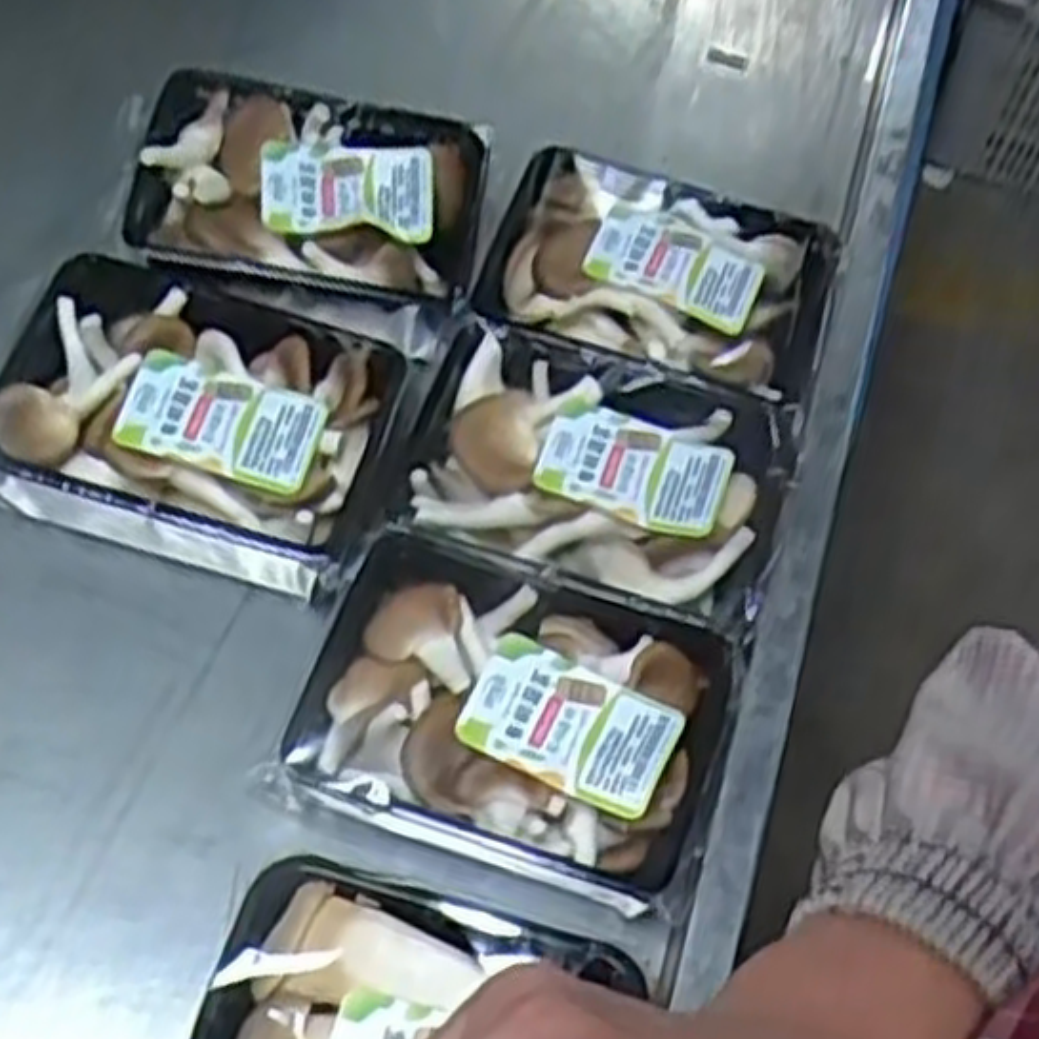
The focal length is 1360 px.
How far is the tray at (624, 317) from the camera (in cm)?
66.9
